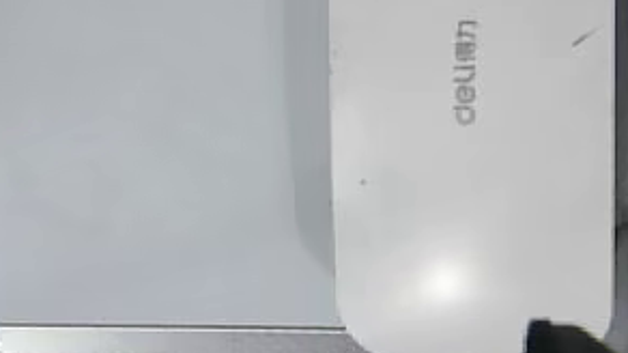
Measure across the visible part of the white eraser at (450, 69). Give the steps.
Actual size ≈ 6.0 cm
Edges: (330, 69), (614, 69)
Apparent size = 614 − 330 = 284 px
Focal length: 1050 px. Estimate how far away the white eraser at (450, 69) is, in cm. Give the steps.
Distance from the camera = focal length × actual size ÷ apparent size = 1050 × 6.0 ÷ 284 = 22.2 cm
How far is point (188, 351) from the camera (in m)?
0.282
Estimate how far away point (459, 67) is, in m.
0.229
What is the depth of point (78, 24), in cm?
28.7
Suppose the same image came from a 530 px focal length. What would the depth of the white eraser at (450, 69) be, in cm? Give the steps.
Distance from the camera = focal length × actual size ÷ apparent size = 530 × 6.0 ÷ 284 = 11.2 cm
